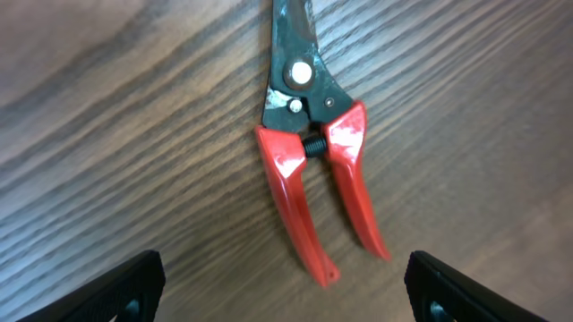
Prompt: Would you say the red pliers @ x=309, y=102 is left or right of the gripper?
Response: Right

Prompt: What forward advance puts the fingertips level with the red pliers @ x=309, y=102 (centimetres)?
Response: ~5.6 cm

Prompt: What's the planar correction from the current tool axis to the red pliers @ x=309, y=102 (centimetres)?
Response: 1.1 cm to the right, 3.9 cm up

